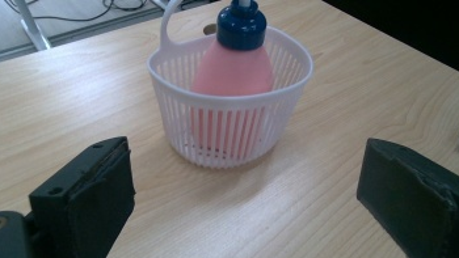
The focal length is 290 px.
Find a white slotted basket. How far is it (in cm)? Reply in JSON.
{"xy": [228, 134], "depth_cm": 23.8}
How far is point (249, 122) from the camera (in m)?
0.23
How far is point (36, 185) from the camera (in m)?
0.26
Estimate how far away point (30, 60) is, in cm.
36.7
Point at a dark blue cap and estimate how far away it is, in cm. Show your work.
Pixel: (240, 22)
Edge pixels: (217, 25), (266, 25)
Size in pixels = 266 - 217 = 49 px
Real size: about 3.7 cm
Depth = focal length * real size / size in pixels = 290 * 3.7 / 49 = 21.9 cm
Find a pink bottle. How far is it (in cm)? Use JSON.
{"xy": [234, 68], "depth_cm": 21.8}
